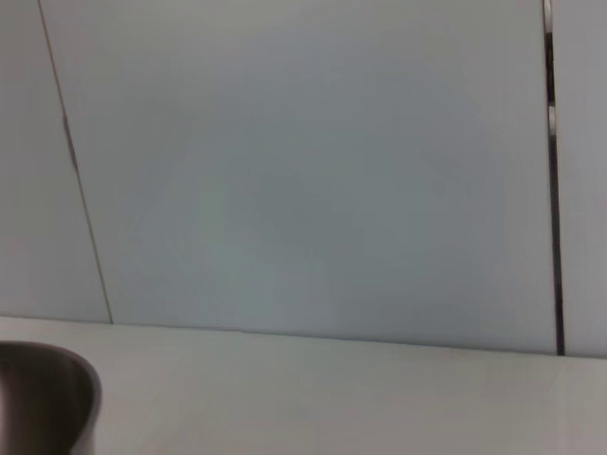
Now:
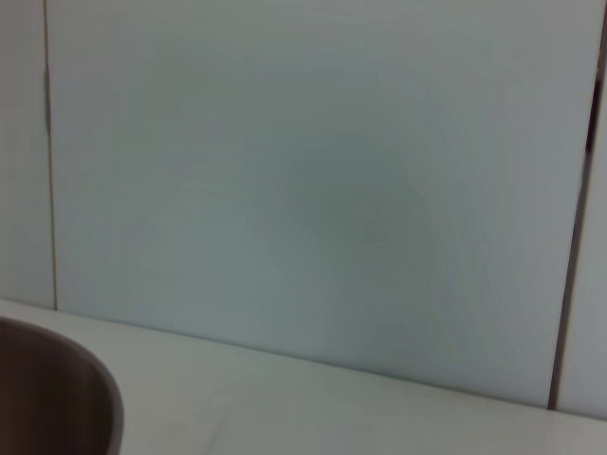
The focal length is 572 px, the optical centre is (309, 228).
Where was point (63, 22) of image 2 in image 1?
[68, 70]
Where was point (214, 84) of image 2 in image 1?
[204, 103]
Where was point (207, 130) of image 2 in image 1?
[205, 145]
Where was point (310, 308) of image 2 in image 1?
[324, 291]
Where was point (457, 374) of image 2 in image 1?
[466, 334]
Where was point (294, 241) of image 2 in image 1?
[298, 233]
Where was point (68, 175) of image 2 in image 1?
[99, 204]
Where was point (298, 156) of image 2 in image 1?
[287, 156]
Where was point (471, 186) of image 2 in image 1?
[446, 157]
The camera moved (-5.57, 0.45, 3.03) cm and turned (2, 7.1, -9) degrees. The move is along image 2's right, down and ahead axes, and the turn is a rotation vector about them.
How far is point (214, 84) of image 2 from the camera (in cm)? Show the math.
In image 1: (204, 103)
Lens distortion: small
With the camera's turn undone = (204, 103) rotated by (-2, -7.1, 9) degrees = (150, 100)
Shift in x = 150 - 214 = -64 px
Pixels from centre = 150 - 309 = -159 px
Depth = (focal length * move right - pixels from centre * move ahead) / shift = (572 * (-5.57) - (-159) * 3.03) / (-64) = (-3186.04 - (-481.77)) / (-64) = -2704.27 / (-64) = 42.3 cm
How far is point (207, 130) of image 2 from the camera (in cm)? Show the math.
In image 1: (205, 145)
Lens distortion: small
With the camera's turn undone = (205, 145) rotated by (-2, -7.1, 9) degrees = (144, 142)
Shift in x = 144 - 207 = -63 px
Pixels from centre = 144 - 309 = -165 px
Depth = (focal length * move right - pixels from centre * move ahead) / shift = (572 * (-5.57) - (-165) * 3.03) / (-63) = (-3186.04 - (-499.95)) / (-63) = -2686.09 / (-63) = 42.6 cm
